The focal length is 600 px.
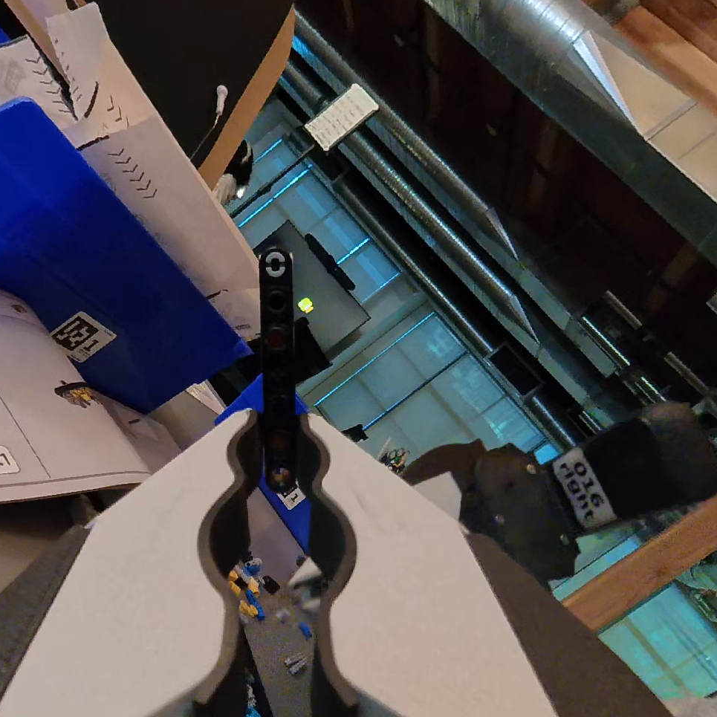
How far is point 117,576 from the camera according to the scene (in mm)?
78

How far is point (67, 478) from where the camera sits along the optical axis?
21.8cm

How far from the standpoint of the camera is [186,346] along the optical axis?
0.423 m

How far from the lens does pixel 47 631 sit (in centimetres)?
6.7

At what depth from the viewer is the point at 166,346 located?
0.409 m

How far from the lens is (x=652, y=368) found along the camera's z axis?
4.823m

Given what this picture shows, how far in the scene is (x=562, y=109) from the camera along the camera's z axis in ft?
10.949

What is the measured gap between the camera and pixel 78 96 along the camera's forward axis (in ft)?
1.001

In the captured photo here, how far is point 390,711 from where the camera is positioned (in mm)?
62
